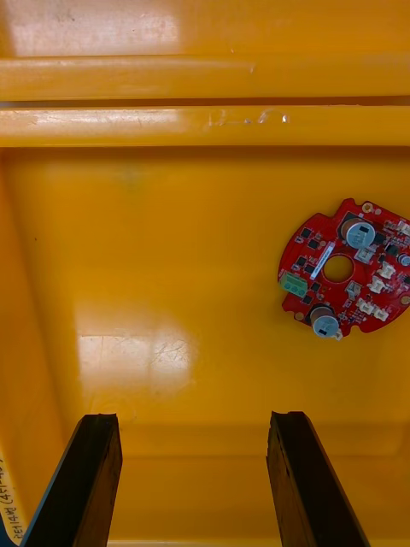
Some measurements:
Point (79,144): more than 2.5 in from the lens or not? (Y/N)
Y.
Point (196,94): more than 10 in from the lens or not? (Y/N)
N.
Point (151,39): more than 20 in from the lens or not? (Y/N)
N.
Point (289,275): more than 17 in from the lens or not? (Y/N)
N.
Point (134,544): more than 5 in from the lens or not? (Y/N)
Y.
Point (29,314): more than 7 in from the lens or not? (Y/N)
Y.
